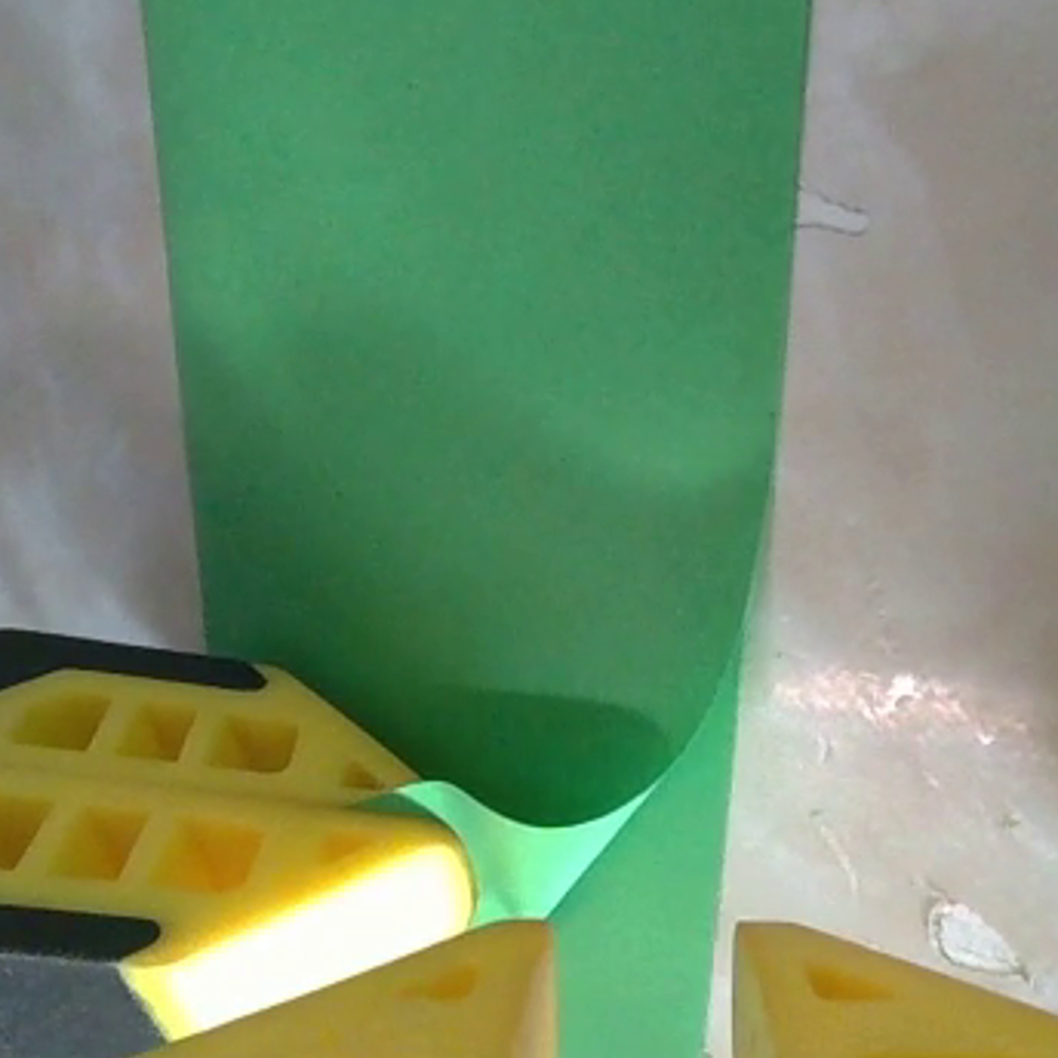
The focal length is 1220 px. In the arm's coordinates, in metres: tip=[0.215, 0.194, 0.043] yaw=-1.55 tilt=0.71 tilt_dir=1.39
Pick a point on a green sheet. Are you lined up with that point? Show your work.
Green sheet: at (478, 26)
Spot straight below the gripper: (875, 796)
Error right in the image ~ -0.051 m
Error up in the image ~ 0.072 m
Image right, in the arm's axes = (cos(yaw), sin(yaw)) = (cos(-1.55), sin(-1.55)) = (0.021, -1.000)
Image up, in the arm's axes = (-sin(yaw), cos(yaw)) = (1.000, 0.021)
Move = error right * image right + error up * image up = -0.051 * (0.021, -1.000) + 0.072 * (1.000, 0.021) = (0.071, 0.053) m
New position = tip + move = (0.215, 0.194) + (0.071, 0.053) = (0.286, 0.247) m
Distance to move = sqrt(0.071**2 + 0.053**2) = 0.089 m
Lined up (within 0.02 m)? 0.089 >= 0.02, so no
